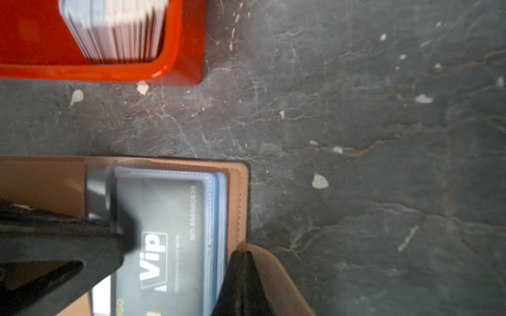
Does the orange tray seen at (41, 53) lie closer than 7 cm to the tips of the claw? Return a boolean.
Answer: false
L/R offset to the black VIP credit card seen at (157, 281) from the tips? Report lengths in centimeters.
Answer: 4.6 left
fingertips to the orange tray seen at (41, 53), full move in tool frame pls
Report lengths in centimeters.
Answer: 10.0 left, 9.2 up, 4.2 forward
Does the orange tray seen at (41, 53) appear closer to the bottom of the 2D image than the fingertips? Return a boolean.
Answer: false
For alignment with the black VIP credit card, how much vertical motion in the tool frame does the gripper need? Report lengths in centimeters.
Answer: 1.4 down
